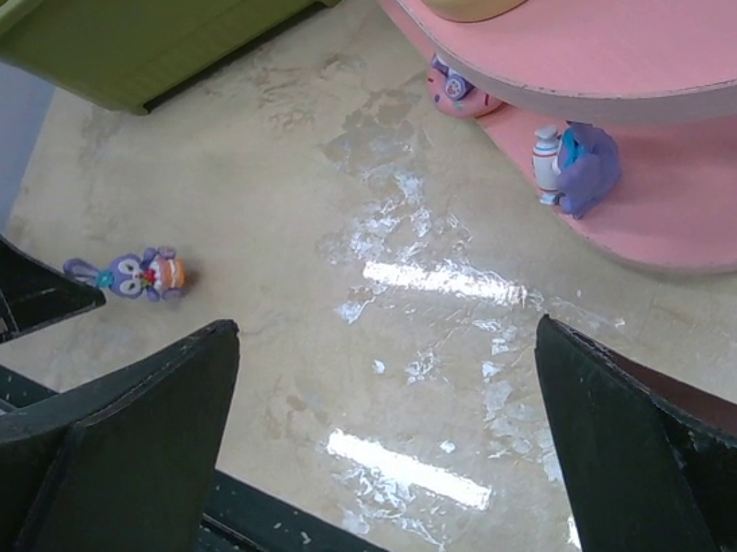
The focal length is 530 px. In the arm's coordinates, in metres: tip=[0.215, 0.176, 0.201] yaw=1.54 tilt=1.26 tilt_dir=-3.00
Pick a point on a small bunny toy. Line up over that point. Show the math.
Small bunny toy: at (155, 275)
Spot straight below the gripper: (548, 393)
Error right in the picture ≈ -0.305 m
Error up in the picture ≈ 0.110 m
Picture right, in the arm's axes = (cos(yaw), sin(yaw)) = (cos(1.54), sin(1.54)) = (0.031, 1.000)
Picture up, in the arm's axes = (-sin(yaw), cos(yaw)) = (-1.000, 0.031)
Move = error right × picture right + error up × picture up = -0.305 × (0.031, 1.000) + 0.110 × (-1.000, 0.031) = (-0.119, -0.302) m
Target = tip + move = (0.215, 0.176) + (-0.119, -0.302) = (0.096, -0.126) m
Length of the move = √((-0.119)² + (-0.302)²) = 0.325 m
Already lined up (within 0.02 m)? 0.325 ≥ 0.02, so no
